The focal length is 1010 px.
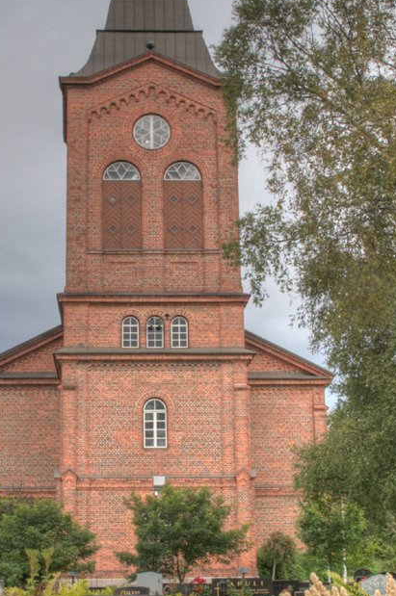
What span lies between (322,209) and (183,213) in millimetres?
20583

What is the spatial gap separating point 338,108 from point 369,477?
33.1 feet

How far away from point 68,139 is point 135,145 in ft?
7.84

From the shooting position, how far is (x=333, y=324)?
52.0 feet

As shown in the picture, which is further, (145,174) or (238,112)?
(145,174)

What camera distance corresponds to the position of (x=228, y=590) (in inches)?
1031

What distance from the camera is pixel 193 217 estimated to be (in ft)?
117

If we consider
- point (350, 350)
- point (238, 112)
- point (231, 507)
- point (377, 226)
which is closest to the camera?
point (377, 226)

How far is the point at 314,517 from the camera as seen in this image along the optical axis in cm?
3417

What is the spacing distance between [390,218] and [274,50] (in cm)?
434

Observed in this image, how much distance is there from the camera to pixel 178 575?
27715 millimetres

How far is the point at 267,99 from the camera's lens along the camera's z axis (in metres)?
17.6

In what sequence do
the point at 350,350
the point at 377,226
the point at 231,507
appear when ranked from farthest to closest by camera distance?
the point at 231,507 → the point at 350,350 → the point at 377,226

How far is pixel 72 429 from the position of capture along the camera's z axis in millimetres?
33171

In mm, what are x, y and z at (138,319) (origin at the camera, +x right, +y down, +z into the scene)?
(-2060, 730, 34752)

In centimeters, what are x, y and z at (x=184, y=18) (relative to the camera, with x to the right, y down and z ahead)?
(-51, -1051, 3805)

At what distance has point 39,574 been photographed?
26.6 metres

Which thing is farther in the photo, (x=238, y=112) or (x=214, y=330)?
(x=214, y=330)

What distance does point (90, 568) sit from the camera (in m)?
29.7

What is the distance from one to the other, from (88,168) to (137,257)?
3.65m

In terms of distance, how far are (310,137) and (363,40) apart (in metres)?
1.67

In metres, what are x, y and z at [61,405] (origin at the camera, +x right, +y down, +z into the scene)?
(-4.57, 3.61, 33.59)

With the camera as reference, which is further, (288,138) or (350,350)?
(350,350)
